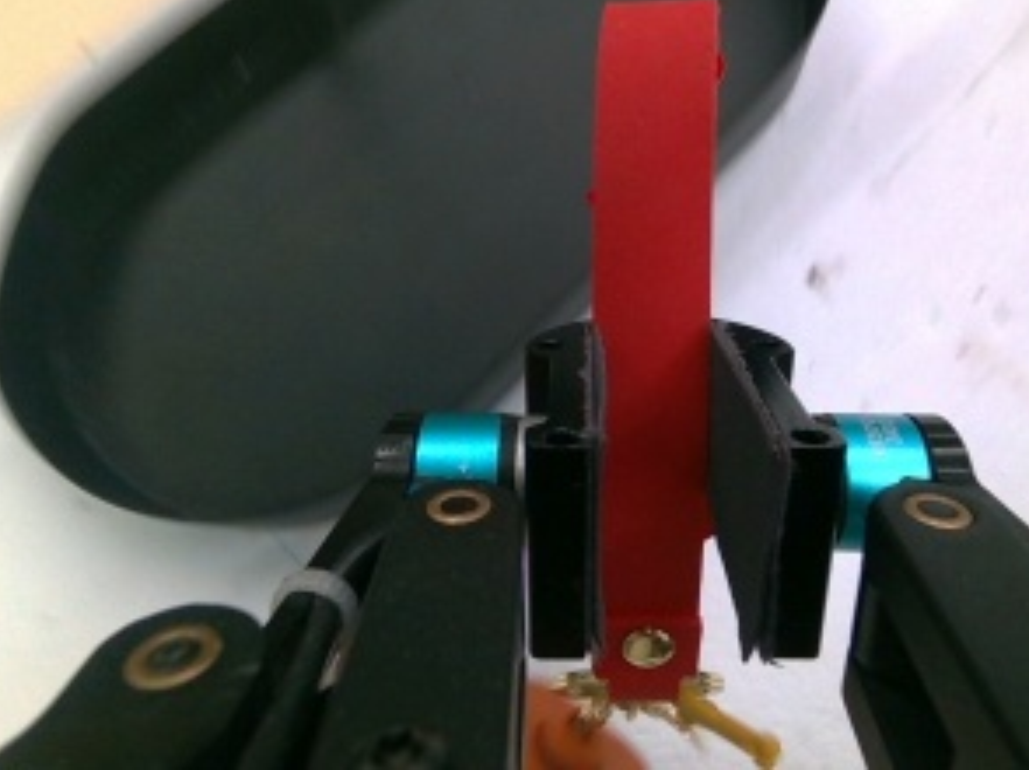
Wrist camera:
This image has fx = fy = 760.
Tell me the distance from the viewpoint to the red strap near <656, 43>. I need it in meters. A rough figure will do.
about 0.09 meters
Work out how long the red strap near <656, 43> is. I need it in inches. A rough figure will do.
about 3 inches
